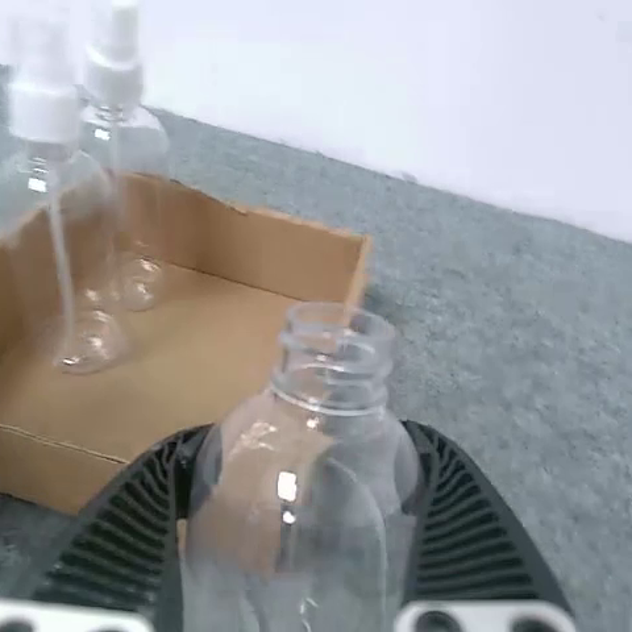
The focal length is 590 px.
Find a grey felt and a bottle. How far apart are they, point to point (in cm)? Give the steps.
Grey felt: at (554, 349), depth ≈ 28.8 cm
Bottle: at (306, 477), depth ≈ 10.5 cm
Gap across the image ≈ 12.3 cm
Depth gap = 28.8 − 10.5 = 18.3 cm
Straight-line distance = √(gap across the image² + depth gap²) = √(12.3² + 18.3²) = 22.0 cm
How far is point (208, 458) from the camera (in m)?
0.113
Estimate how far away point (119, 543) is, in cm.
9.0
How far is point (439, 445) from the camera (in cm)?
11.9
